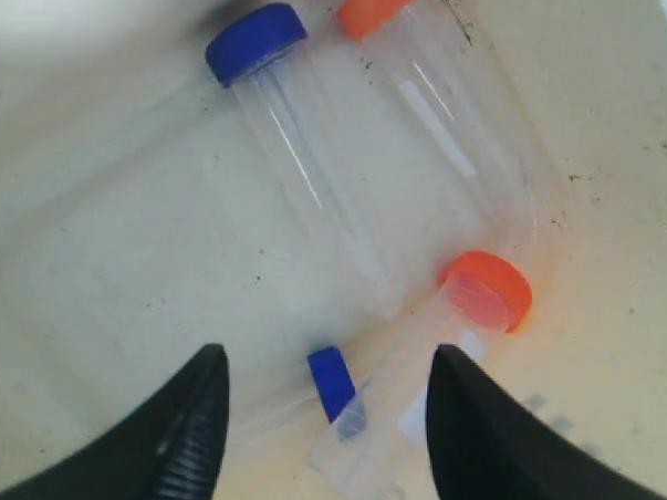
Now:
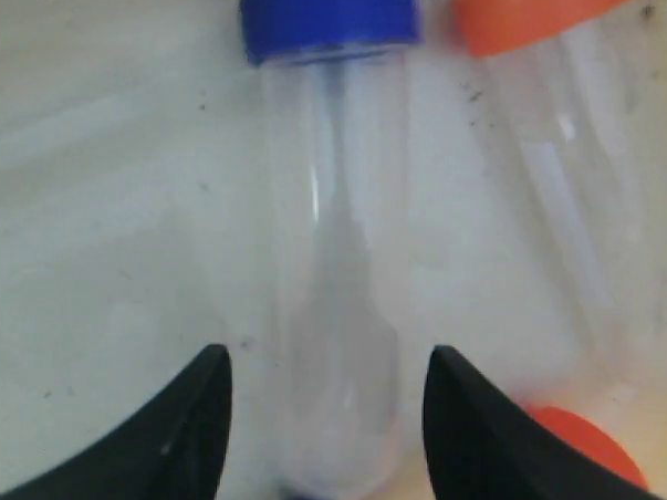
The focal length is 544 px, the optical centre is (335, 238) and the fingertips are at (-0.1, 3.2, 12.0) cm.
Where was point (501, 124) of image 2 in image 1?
[386, 78]
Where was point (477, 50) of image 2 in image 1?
[355, 36]
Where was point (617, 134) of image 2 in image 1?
[448, 65]
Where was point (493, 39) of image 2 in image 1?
[361, 27]
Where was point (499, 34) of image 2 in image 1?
[363, 23]
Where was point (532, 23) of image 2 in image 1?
[377, 13]
